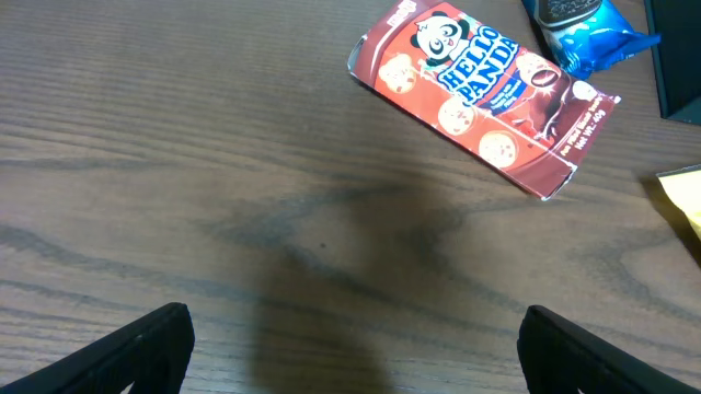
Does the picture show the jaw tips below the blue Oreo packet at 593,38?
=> Yes
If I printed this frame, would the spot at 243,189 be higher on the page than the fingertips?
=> Yes
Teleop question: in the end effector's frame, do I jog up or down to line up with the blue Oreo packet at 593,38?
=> Up
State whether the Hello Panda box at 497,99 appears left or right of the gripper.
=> Right
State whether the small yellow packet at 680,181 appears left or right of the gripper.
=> Right
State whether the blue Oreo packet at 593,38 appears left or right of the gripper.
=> Right
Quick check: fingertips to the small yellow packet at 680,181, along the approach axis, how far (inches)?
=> 4.8 inches
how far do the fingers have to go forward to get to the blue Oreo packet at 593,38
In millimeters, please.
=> 175 millimeters
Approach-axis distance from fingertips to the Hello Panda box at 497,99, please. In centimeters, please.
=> 13.1 centimeters
